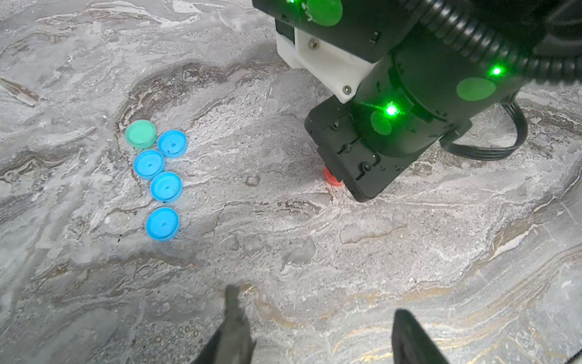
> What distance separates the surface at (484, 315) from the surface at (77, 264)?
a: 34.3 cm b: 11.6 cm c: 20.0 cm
a
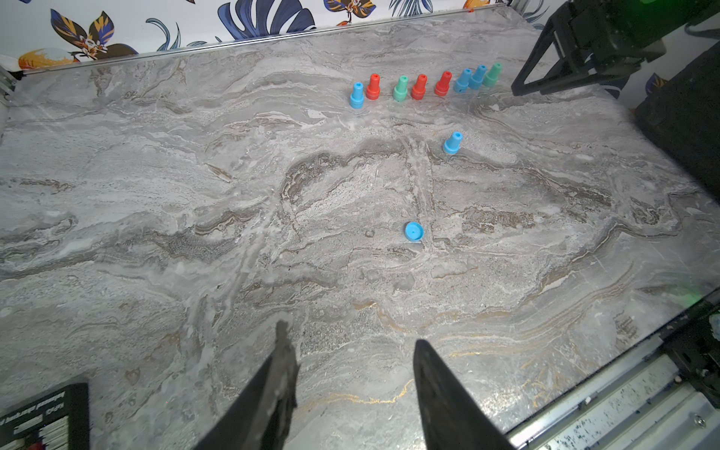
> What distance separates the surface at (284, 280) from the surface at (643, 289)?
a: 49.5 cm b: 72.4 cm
a
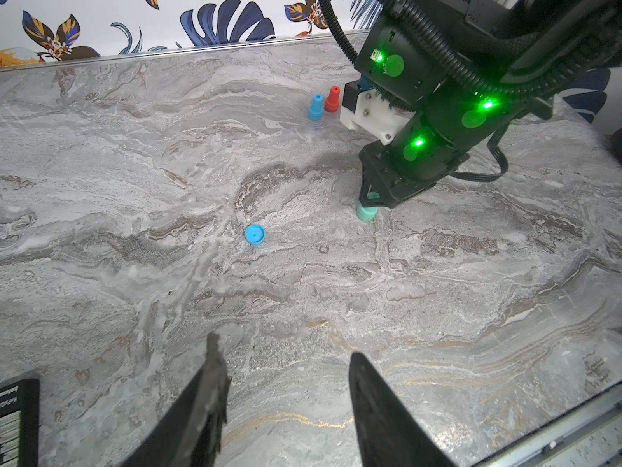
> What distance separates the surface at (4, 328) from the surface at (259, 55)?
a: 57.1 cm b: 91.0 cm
a
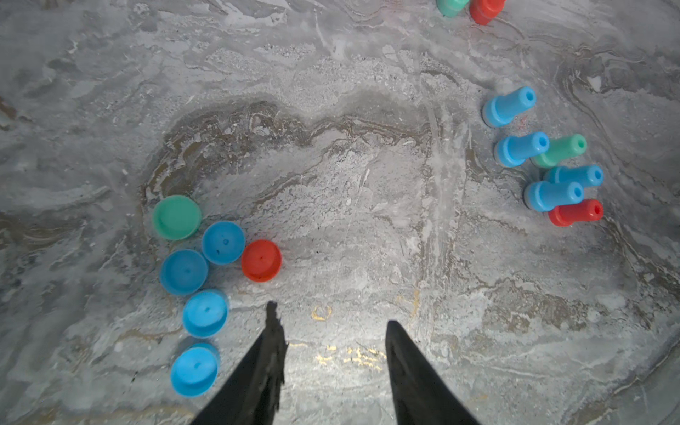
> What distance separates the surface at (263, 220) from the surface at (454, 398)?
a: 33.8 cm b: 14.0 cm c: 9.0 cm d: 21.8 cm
b
